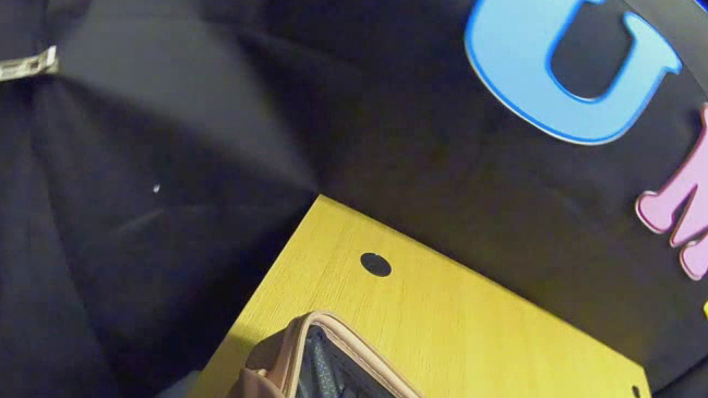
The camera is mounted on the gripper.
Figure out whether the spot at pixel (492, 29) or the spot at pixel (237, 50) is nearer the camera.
The spot at pixel (492, 29) is closer.
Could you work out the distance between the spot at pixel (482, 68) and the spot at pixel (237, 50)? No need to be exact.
329 millimeters
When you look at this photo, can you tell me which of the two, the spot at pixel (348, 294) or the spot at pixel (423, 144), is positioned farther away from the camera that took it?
the spot at pixel (423, 144)
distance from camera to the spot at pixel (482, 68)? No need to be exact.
Estimated at 386 millimeters.
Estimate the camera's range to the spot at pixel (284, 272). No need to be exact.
Approximately 408 millimeters.
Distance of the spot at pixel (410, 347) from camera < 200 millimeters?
Nope
